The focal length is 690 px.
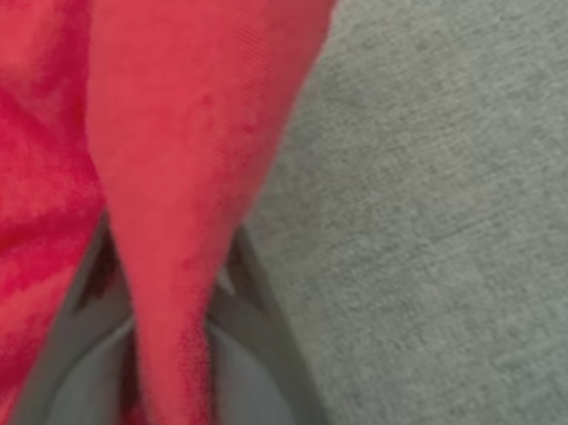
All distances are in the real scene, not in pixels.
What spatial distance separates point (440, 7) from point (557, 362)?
0.069 m

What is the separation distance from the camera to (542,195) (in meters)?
0.127

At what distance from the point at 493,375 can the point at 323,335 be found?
27 mm

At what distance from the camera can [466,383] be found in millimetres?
119

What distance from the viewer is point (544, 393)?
117 mm

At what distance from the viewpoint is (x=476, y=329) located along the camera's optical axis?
121mm

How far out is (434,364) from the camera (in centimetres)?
12.1

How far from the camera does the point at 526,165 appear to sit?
0.423 feet

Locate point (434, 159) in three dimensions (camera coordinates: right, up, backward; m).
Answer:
(0.027, 0.010, -0.132)

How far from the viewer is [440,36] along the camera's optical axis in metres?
0.140

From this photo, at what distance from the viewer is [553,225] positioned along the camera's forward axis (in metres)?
0.125

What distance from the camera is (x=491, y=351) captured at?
0.394 ft

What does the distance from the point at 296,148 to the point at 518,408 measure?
0.187 ft

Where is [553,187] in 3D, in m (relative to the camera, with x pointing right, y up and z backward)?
(0.045, 0.005, -0.127)

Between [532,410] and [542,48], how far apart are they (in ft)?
0.211

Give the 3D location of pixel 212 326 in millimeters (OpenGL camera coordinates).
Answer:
(-8, -13, -79)
